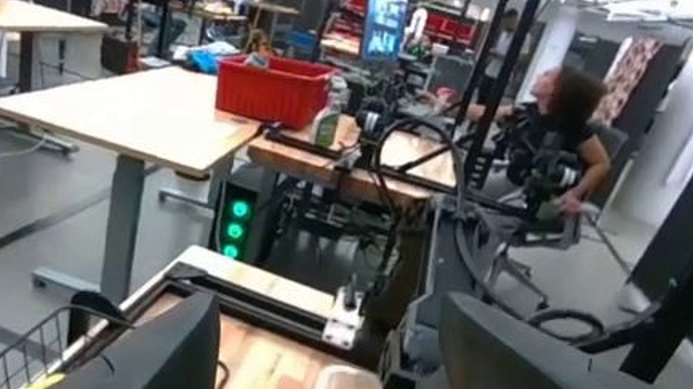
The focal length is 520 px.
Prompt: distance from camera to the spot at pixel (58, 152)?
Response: 11.6 ft

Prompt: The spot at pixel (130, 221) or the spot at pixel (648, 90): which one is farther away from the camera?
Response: the spot at pixel (648, 90)

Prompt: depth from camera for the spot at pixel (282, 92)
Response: 7.2 ft

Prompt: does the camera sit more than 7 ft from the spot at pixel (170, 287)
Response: no

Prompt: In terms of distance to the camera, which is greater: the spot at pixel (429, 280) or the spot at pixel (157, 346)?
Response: the spot at pixel (429, 280)

